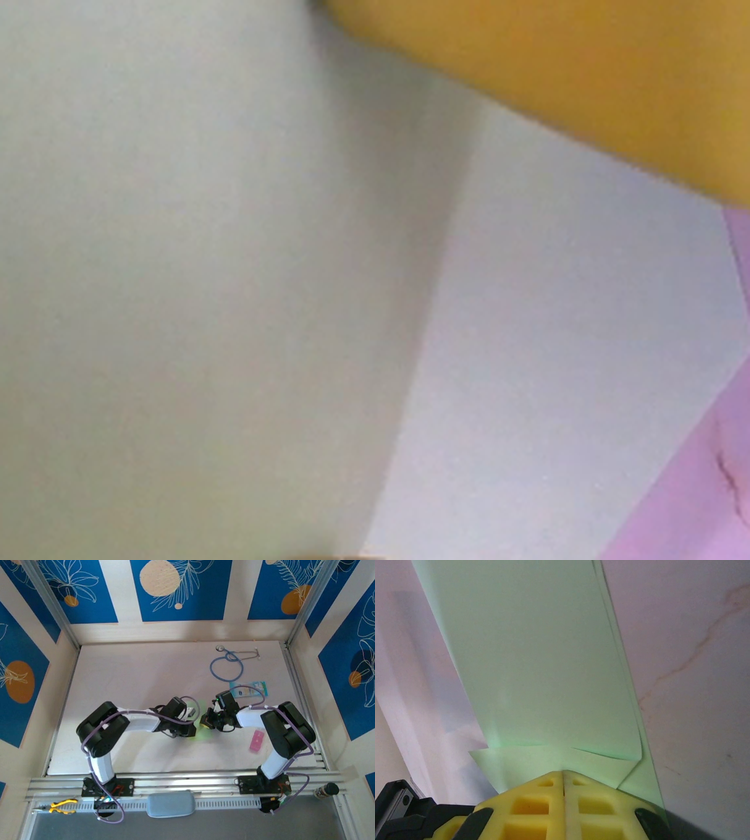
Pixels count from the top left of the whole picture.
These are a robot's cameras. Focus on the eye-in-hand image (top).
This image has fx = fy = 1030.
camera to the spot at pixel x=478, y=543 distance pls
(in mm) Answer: 111
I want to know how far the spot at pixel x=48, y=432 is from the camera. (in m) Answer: 0.07
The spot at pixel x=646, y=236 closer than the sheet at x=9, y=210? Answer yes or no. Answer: No
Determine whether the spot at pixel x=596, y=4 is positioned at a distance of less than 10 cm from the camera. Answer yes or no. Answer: Yes
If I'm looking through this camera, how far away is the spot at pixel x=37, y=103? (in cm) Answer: 7
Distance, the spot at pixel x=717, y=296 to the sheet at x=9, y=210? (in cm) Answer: 9
